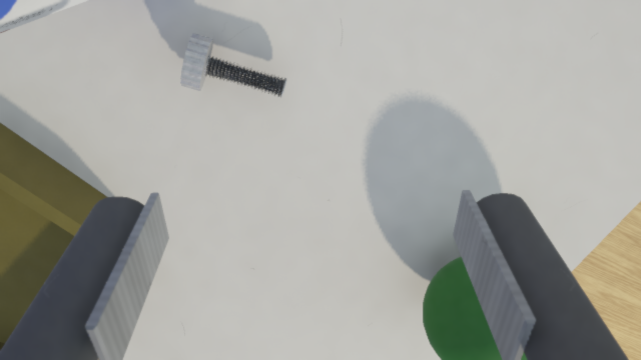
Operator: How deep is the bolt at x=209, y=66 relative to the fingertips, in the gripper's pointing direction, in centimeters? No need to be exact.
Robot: 9cm
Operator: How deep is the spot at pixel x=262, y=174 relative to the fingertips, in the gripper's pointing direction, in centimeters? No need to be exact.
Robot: 10cm
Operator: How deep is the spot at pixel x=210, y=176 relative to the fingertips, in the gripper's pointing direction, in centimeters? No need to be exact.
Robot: 10cm
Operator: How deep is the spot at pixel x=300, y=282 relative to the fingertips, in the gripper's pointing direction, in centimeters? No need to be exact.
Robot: 9cm
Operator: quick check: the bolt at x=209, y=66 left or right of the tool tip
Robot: left
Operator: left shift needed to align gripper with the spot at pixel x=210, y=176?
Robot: yep
